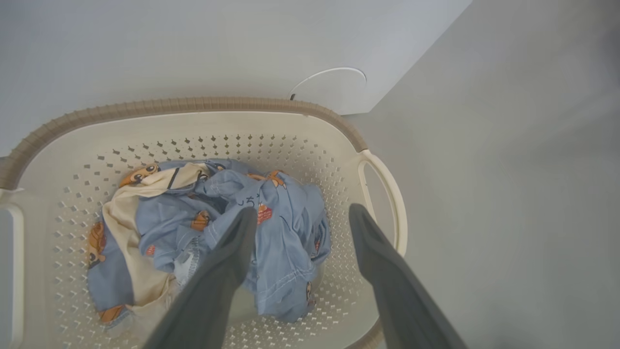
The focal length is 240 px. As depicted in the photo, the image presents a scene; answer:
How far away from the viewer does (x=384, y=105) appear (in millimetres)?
464

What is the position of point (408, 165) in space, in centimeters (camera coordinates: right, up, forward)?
(18.3, 4.1, 44.1)

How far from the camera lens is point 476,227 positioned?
450 millimetres

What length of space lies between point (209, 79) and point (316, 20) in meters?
0.113

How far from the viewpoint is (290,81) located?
268mm

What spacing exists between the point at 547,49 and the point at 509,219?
2.224ft

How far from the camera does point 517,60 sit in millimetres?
680

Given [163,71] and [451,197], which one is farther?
[451,197]

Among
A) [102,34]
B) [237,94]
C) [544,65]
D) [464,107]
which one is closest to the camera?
[102,34]

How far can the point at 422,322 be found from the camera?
0.057 metres

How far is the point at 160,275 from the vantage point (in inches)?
9.37

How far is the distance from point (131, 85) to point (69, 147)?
7.1 cm

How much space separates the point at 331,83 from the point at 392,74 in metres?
0.087

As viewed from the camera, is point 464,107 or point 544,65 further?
point 544,65

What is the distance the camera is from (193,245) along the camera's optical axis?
0.766ft

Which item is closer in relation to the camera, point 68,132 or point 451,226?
point 68,132

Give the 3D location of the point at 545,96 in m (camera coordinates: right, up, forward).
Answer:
(0.697, 0.269, 0.668)

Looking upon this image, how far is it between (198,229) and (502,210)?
0.570 meters

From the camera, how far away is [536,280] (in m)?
0.458

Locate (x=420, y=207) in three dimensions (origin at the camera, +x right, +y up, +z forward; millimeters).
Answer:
(197, -36, 422)

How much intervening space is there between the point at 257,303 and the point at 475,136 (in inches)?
22.28

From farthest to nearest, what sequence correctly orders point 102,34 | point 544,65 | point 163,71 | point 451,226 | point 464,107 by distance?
point 544,65 > point 464,107 > point 451,226 > point 163,71 > point 102,34

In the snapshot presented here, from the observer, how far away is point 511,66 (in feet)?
2.163
